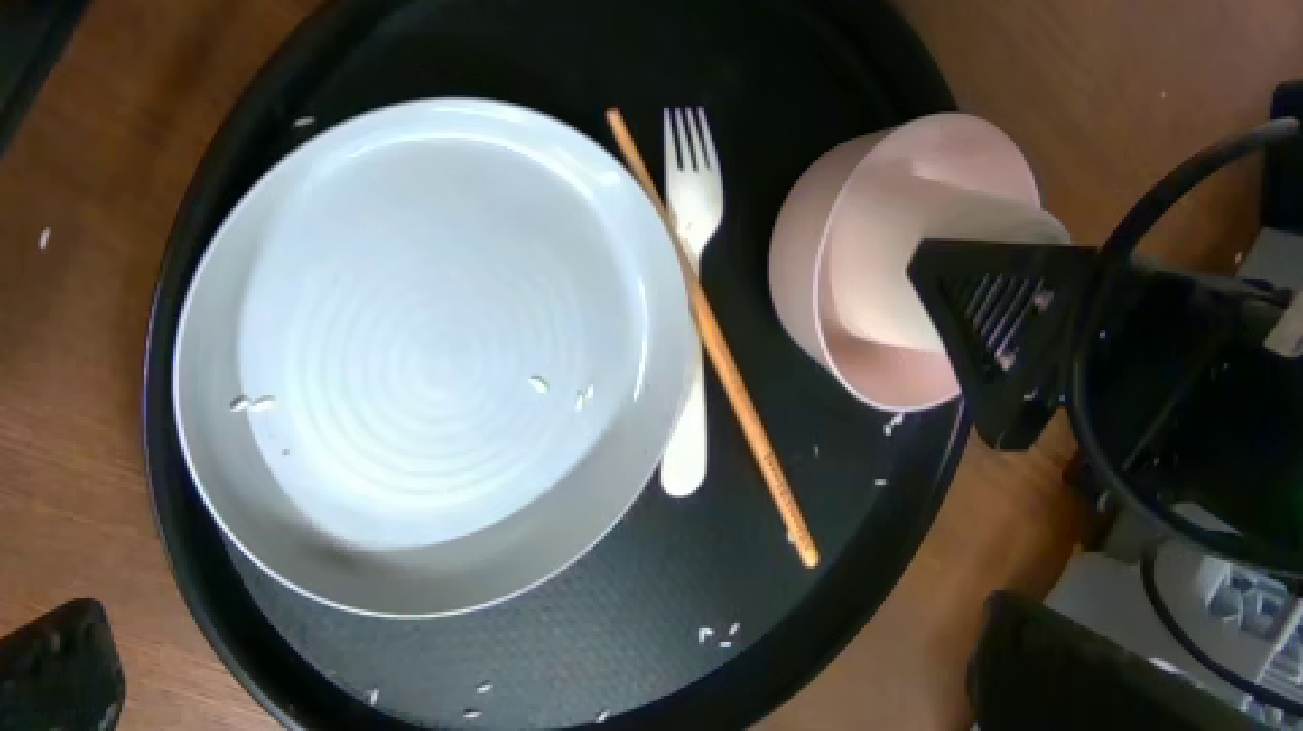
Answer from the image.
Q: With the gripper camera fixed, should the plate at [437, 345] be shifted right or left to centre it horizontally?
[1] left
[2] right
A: 2
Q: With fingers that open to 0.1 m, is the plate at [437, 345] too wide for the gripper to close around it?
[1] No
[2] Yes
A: 2
